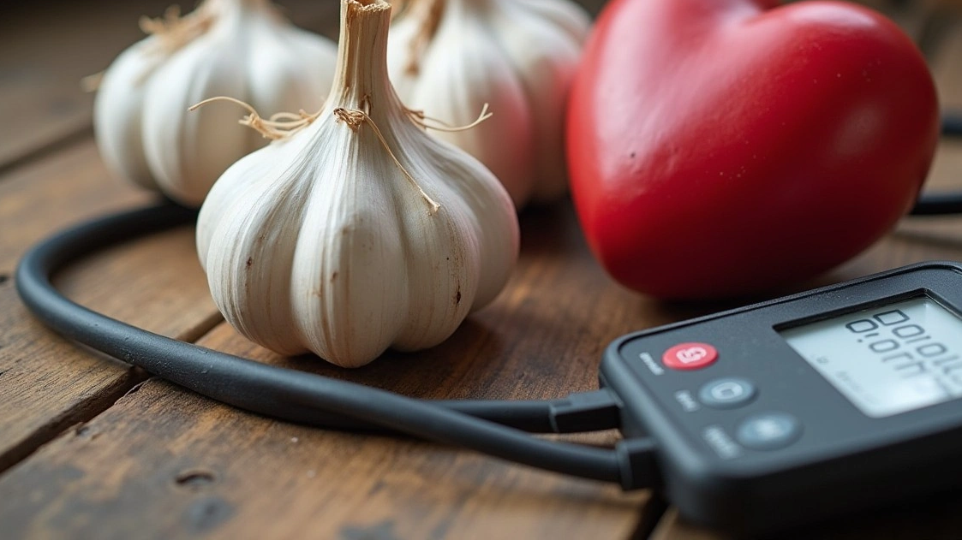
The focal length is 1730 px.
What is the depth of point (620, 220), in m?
0.330
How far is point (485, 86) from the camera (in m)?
0.364
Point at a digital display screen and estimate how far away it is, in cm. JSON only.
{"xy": [907, 356], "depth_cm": 28.1}
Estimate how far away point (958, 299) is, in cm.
29.3
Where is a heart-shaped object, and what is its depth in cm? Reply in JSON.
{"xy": [743, 132], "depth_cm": 32.3}
